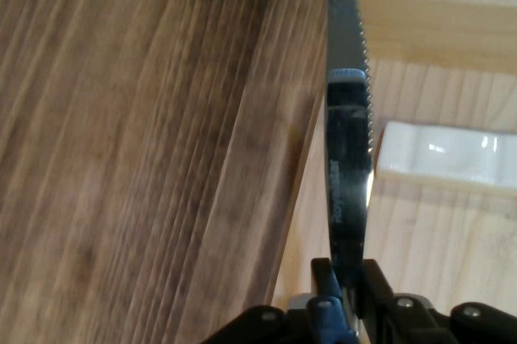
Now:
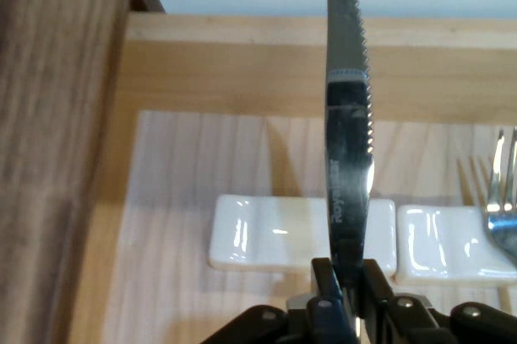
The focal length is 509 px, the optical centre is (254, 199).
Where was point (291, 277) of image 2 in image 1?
[437, 190]
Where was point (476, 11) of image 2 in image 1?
out of view
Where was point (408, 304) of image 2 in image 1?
on the gripper
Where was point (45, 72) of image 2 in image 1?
[296, 12]
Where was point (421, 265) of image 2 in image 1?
out of view
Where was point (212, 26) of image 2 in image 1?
out of view
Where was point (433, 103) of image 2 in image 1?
out of view
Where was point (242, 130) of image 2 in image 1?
[408, 75]
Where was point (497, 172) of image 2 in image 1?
out of view
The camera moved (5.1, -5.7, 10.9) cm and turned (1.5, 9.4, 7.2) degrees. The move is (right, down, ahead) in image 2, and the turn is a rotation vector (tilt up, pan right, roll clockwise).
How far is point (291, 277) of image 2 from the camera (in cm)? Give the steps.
Match in image 1: (437, 190)
Lens distortion: small
Corrected for the turn = (437, 190) rotated by (-1.5, -9.4, -7.2) degrees = (346, 187)
Disparity in y = 187 - 277 = -90 px
Pixels from centre = 187 - 199 = -12 px
Depth = (focal length * move down - pixels from centre * move ahead) / disparity = (509 * (-5.7) - (-12) * 10.9) / (-90) = (-2901.3 - (-130.8)) / (-90) = -2770.5 / (-90) = 30.8 cm
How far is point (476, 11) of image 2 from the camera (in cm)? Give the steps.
Match in image 1: out of view, so can't triangulate
Depth ~ 34.7 cm
